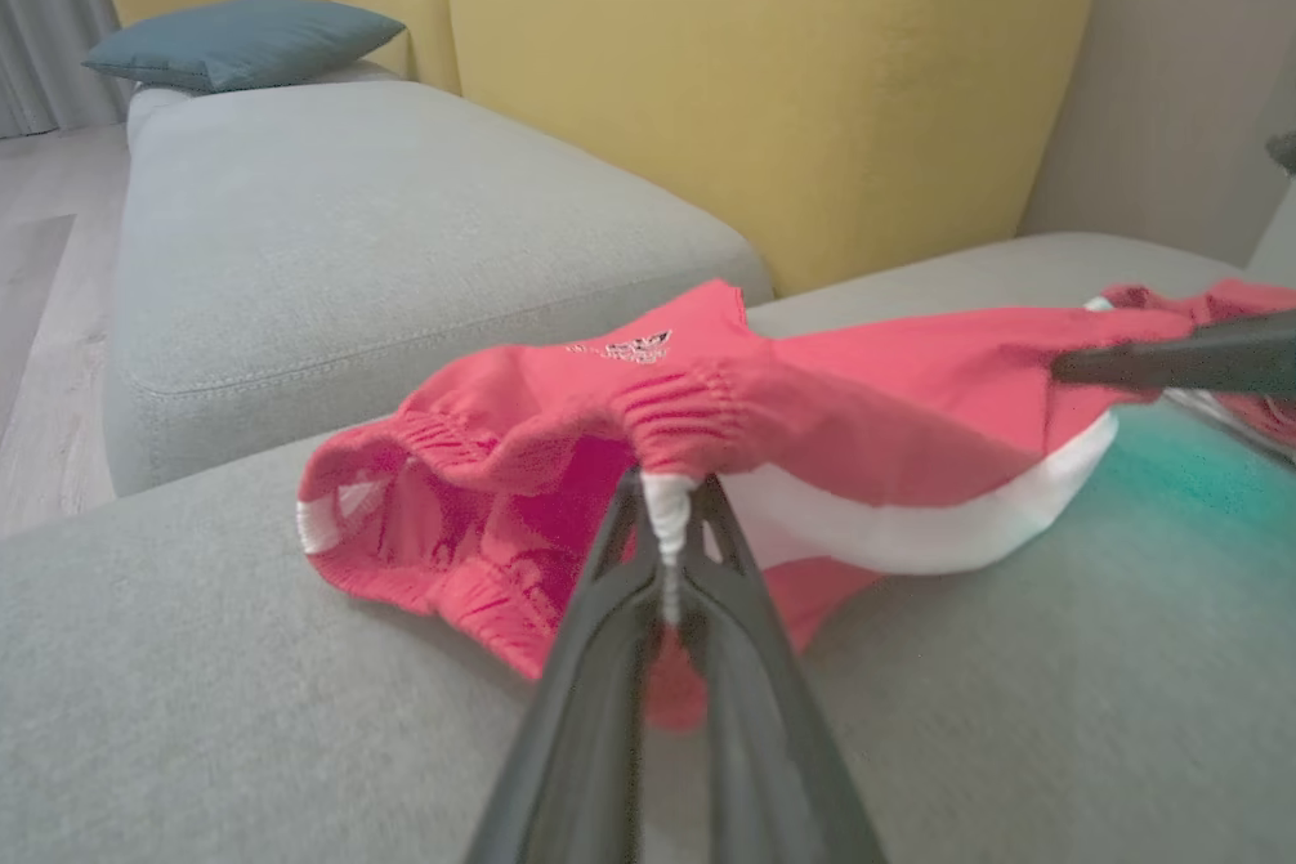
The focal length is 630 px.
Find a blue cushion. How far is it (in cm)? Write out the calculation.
Location: (242, 40)
Edge pixels: (83, 60), (405, 26)
Apparent size = √((405 - 83)² + (60 - 26)²) = 324 px
True size ≈ 65.7 cm
Distance from the camera = focal length × true size / apparent size = 630 × 65.7 / 324 = 127.8 cm
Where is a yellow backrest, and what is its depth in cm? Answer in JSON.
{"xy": [743, 92], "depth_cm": 63.4}
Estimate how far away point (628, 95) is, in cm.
80.6
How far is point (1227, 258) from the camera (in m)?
0.657
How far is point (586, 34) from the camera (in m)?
0.847
